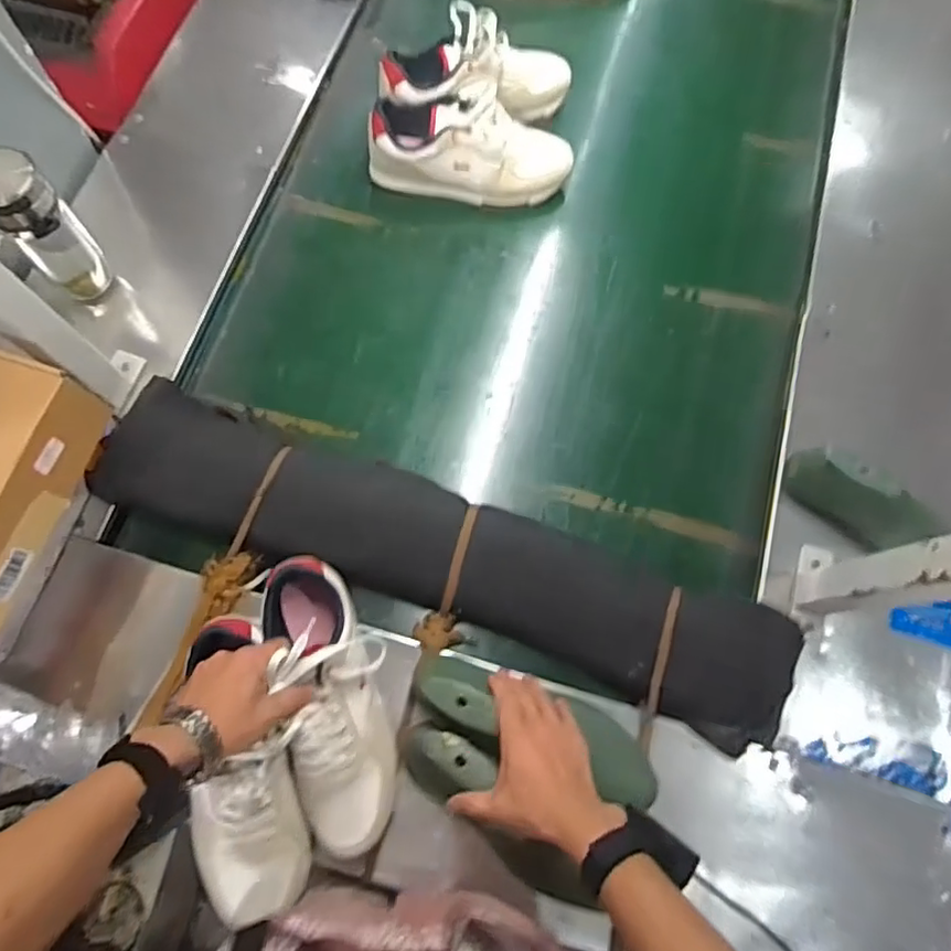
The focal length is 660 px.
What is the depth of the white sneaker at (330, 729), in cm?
64.4
